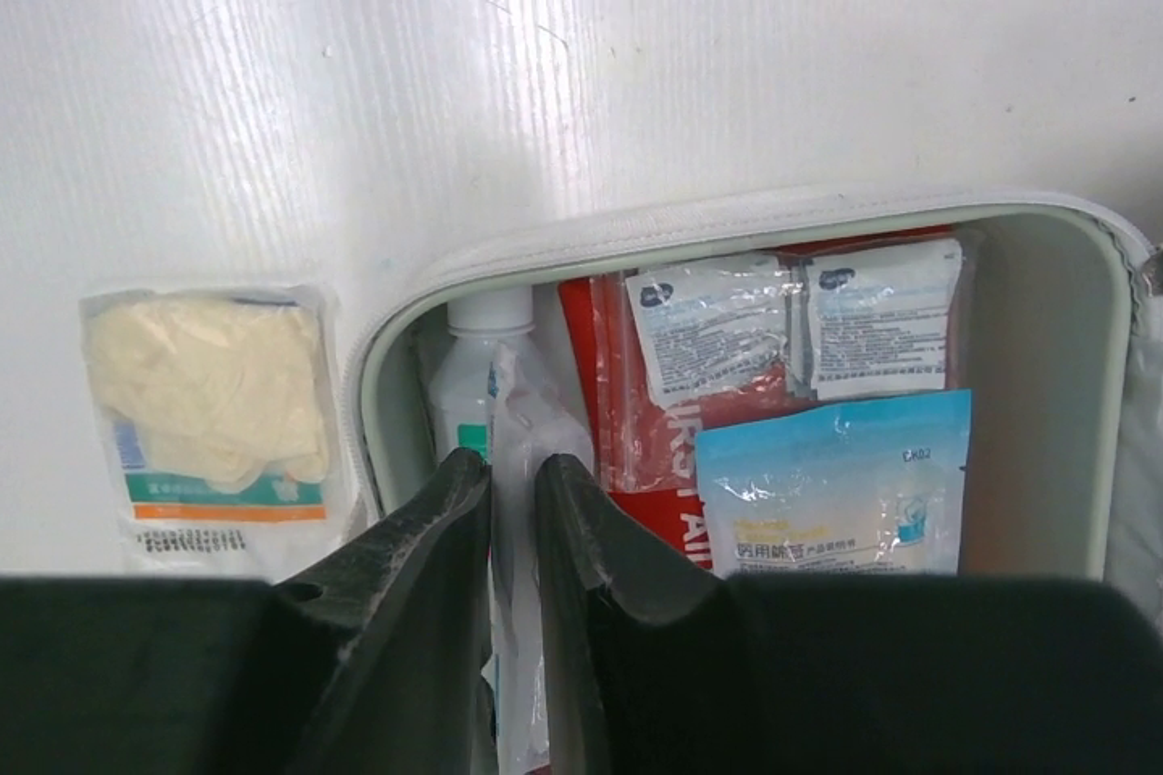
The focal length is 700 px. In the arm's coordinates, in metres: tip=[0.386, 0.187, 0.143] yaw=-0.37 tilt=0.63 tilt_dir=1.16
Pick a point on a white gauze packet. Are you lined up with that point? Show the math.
White gauze packet: at (879, 289)
Where the gripper would land if lowered vertically: (512, 469)
Offset right in the image ≈ 0.119 m
Offset up in the image ≈ 0.029 m
Image right, in the arm's axes = (cos(yaw), sin(yaw)) = (cos(-0.37), sin(-0.37)) = (0.932, -0.362)
Image up, in the arm's axes = (-sin(yaw), cos(yaw)) = (0.362, 0.932)
Move = offset right × image right + offset up × image up = 0.119 × (0.932, -0.362) + 0.029 × (0.362, 0.932) = (0.121, -0.016) m
Target = tip + move = (0.386, 0.187) + (0.121, -0.016) = (0.507, 0.171) m
Distance to move = √(0.121² + (-0.016)²) = 0.122 m
Lined up (within 0.02 m)? 0.122 ≥ 0.02, so no
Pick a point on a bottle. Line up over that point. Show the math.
Bottle: at (488, 315)
Where the gripper would land if lowered vertically: (512, 469)
Offset right in the image ≈ -0.007 m
Offset up in the image ≈ 0.021 m
Image right, in the arm's axes = (cos(yaw), sin(yaw)) = (cos(-0.37), sin(-0.37)) = (0.932, -0.362)
Image up, in the arm's axes = (-sin(yaw), cos(yaw)) = (0.362, 0.932)
Move = offset right × image right + offset up × image up = -0.007 × (0.932, -0.362) + 0.021 × (0.362, 0.932) = (0.001, 0.022) m
Target = tip + move = (0.386, 0.187) + (0.001, 0.022) = (0.387, 0.209) m
Distance to move = √(0.001² + 0.022²) = 0.022 m
Lined up before moving (within 0.02 m)? 0.022 ≥ 0.02, so no
